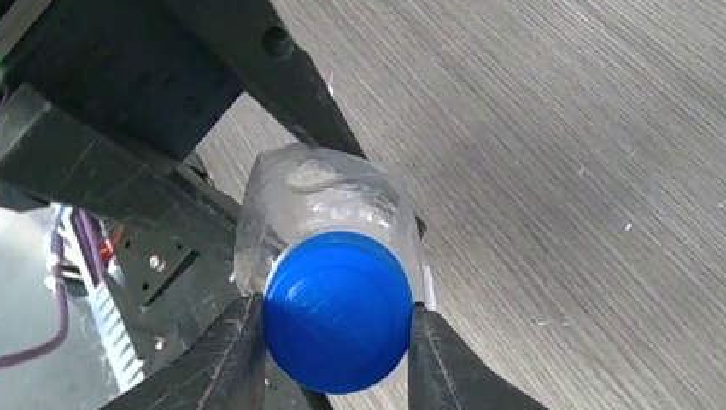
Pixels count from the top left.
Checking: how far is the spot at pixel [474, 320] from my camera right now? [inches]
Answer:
Around 13.7 inches.
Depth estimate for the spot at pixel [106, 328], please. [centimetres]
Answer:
Around 51.3 centimetres.
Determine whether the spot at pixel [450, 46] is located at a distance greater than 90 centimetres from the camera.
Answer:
Nope.
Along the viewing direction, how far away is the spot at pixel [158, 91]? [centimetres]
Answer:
Around 20.6 centimetres.
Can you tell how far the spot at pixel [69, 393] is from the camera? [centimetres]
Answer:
Around 52.1 centimetres.
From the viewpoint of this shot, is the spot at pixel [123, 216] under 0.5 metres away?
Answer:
Yep.
